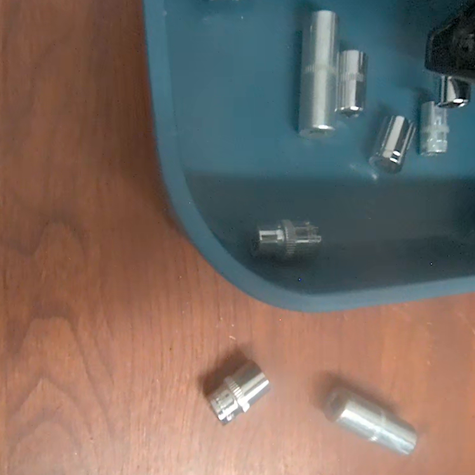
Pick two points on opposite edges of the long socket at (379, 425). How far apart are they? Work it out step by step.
Real size ≈ 5.1 cm
Edge pixels: (327, 397), (415, 445)
Apparent size = √((415 − 327)² + (445 − 397)²) = 100 px
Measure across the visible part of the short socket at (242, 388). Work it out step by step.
Real size ≈ 2.5 cm
Edge pixels: (212, 410), (264, 374)
Apparent size = √((264 − 212)² + (410 − 374)²) = 63 px
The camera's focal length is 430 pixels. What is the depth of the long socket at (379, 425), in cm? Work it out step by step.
Distance = focal length × real size ÷ apparent size = 430 × 5.1 ÷ 100 = 21.9 cm
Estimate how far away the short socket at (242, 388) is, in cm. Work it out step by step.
Distance = focal length × real size ÷ apparent size = 430 × 2.5 ÷ 63 = 17.1 cm
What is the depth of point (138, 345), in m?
0.18
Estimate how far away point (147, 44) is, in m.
0.11
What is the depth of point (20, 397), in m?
0.16
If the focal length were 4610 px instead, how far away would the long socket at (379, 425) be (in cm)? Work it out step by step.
Distance = focal length × real size ÷ apparent size = 4610 × 5.1 ÷ 100 = 235.1 cm
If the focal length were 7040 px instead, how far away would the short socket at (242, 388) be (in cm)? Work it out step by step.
Distance = focal length × real size ÷ apparent size = 7040 × 2.5 ÷ 63 = 279.4 cm
